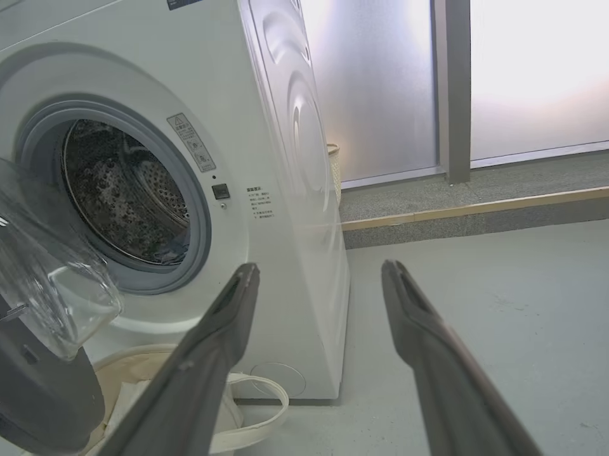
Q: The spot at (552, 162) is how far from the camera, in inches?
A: Roughly 48 in from the viewpoint.
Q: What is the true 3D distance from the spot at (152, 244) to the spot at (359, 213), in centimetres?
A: approx 76 cm
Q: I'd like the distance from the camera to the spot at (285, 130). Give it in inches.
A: 18 in.
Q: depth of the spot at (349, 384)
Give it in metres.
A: It's 0.67 m away.
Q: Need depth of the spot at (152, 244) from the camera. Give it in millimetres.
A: Roughly 702 mm.
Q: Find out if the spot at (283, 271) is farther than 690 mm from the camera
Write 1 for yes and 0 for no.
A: 0
